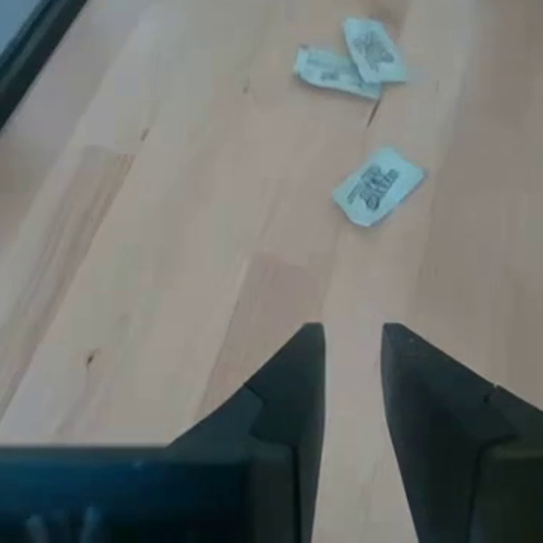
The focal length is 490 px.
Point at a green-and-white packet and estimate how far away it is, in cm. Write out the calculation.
Location: (376, 187)
Edge pixels: (361, 167), (396, 205)
Apparent size = √((396 − 361)² + (205 − 167)²) = 52 px
Actual size ≈ 3.3 cm
Depth = focal length × actual size / apparent size = 490 × 3.3 / 52 = 31.1 cm
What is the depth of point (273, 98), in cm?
33.2
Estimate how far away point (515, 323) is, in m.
0.275
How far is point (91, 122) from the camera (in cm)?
32.0
